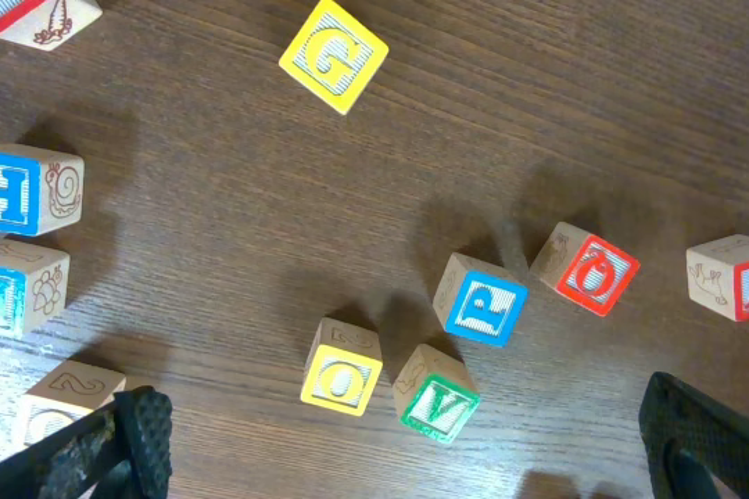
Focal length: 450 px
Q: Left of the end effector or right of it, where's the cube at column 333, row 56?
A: Left
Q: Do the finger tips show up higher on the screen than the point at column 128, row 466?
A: Yes
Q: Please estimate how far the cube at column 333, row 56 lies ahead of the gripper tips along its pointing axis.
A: 112 millimeters
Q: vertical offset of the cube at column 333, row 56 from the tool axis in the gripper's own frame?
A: 64 millimeters up
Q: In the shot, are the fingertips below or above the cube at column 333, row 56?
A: Below
